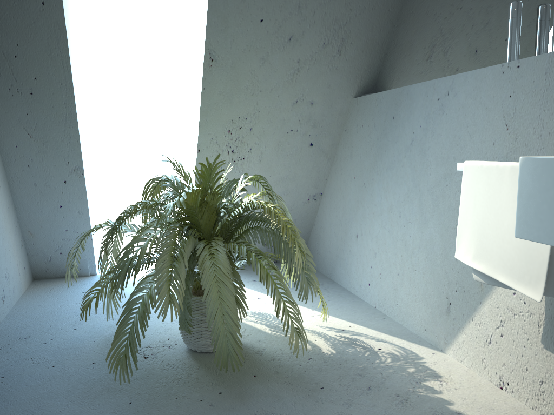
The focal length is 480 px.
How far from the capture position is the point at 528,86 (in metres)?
1.66

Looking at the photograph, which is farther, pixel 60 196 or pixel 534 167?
pixel 60 196

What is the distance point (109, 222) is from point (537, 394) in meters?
1.86

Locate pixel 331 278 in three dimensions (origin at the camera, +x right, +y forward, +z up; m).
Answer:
(0.39, 3.39, -0.50)

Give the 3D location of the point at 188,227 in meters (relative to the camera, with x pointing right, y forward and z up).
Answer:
(-0.38, 2.05, -0.08)

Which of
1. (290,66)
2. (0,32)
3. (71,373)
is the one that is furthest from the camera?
(290,66)

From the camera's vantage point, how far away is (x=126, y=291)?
3110 mm

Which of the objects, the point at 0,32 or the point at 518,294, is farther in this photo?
the point at 0,32

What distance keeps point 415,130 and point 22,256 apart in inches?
99.6

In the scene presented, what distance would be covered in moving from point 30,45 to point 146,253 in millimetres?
1192

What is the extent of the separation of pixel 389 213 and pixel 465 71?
0.82m

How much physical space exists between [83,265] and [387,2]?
2.62 meters

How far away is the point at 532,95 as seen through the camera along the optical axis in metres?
1.64

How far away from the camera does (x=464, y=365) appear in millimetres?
2035

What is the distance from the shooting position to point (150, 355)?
214 centimetres

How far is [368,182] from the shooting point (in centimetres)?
280

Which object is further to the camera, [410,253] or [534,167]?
[410,253]

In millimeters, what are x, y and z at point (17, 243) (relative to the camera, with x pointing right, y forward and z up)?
(-1604, 2961, -225)

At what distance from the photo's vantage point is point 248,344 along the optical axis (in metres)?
2.26

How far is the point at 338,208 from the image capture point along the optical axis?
3.24 metres

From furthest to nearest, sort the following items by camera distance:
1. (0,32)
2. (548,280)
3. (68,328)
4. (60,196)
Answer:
1. (60,196)
2. (68,328)
3. (0,32)
4. (548,280)

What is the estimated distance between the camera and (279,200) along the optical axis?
93.0 inches

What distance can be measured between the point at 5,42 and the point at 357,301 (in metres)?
2.32
